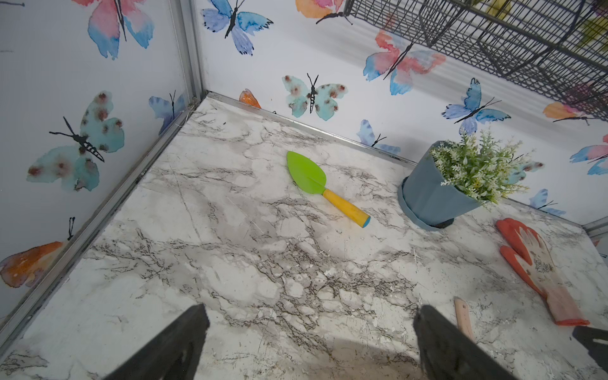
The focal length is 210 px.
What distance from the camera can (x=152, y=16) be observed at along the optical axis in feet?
1.189

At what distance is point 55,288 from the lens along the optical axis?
279 millimetres

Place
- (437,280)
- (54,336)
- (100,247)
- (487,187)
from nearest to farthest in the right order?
(54,336) < (100,247) < (487,187) < (437,280)

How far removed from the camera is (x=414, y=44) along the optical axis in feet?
1.346

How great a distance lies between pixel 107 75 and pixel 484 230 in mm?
788

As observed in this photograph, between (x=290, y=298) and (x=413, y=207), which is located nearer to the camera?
(x=290, y=298)

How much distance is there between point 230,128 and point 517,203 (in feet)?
2.613

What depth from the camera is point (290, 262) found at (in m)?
0.351

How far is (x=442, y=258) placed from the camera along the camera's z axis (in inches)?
17.01

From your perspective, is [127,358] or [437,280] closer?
[127,358]

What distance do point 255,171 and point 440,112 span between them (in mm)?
442

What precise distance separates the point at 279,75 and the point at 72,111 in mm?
355

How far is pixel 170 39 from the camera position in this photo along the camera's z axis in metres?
0.413

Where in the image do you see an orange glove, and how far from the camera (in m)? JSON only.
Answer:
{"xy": [540, 273], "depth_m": 0.463}

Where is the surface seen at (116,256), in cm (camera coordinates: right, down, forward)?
(-26.3, 8.2, 29.4)

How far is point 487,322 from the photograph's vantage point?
384mm

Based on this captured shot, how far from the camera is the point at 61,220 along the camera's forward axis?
30.6cm

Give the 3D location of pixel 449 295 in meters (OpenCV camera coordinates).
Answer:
(0.262, 0.176, 0.393)
